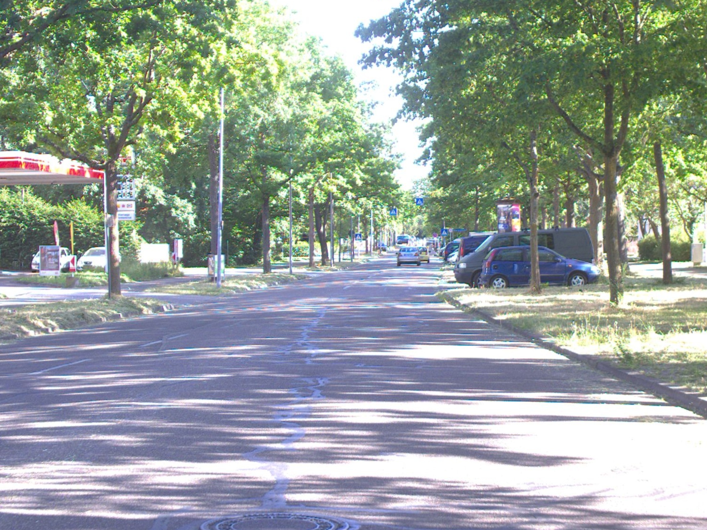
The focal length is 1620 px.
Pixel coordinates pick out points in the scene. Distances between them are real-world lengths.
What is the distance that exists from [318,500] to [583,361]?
472 inches

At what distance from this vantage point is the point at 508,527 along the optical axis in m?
8.75

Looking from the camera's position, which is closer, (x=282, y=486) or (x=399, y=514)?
(x=399, y=514)

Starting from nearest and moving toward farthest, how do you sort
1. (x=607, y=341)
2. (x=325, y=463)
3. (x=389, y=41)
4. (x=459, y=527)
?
(x=459, y=527) < (x=325, y=463) < (x=607, y=341) < (x=389, y=41)

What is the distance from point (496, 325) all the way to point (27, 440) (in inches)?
697

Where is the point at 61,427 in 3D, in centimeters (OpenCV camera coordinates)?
(-240, 133, 1340)

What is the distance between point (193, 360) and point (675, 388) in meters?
6.75

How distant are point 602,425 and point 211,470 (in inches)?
163

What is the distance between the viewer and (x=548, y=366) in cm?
2019

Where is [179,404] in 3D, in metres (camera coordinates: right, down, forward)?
(-1.64, 1.31, 15.35)

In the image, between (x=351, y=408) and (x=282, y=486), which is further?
(x=351, y=408)

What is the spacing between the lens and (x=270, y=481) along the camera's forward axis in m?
10.3

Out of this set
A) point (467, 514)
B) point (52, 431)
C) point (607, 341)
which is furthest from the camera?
point (607, 341)

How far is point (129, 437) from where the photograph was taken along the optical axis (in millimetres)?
12696

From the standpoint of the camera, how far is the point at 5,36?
108 ft

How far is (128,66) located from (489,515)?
30465 mm

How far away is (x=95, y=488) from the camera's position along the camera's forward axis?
33.1ft

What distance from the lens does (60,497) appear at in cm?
970

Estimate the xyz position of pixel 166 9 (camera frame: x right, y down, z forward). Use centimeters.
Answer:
(-374, -508, 3247)

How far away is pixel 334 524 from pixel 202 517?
2.43 ft

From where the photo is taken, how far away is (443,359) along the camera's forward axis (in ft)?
69.8

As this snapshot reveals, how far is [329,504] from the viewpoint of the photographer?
30.9ft

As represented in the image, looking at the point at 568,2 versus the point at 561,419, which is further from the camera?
the point at 568,2
